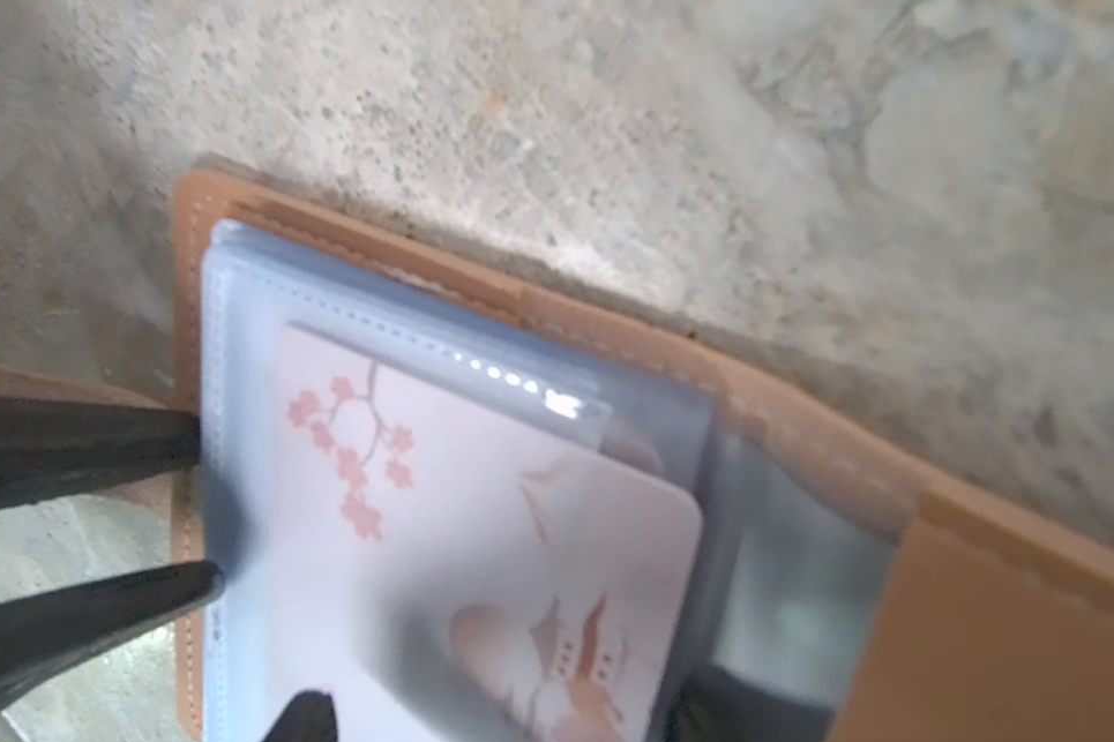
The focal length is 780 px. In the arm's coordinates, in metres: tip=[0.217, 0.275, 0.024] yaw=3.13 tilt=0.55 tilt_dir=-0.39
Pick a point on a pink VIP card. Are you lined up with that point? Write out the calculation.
Pink VIP card: at (448, 506)
Spot straight below the gripper: (520, 689)
Error right in the image ≈ -0.011 m
Error up in the image ≈ 0.021 m
Image right, in the arm's axes = (cos(yaw), sin(yaw)) = (cos(3.13), sin(3.13)) = (-1.000, 0.012)
Image up, in the arm's axes = (-sin(yaw), cos(yaw)) = (-0.012, -1.000)
Move = error right × image right + error up × image up = -0.011 × (-1.000, 0.012) + 0.021 × (-0.012, -1.000) = (0.011, -0.021) m
Target = tip + move = (0.217, 0.275) + (0.011, -0.021) = (0.228, 0.254) m
Length of the move = √(0.011² + (-0.021)²) = 0.024 m
Lined up (within 0.02 m)? 0.024 ≥ 0.02, so no
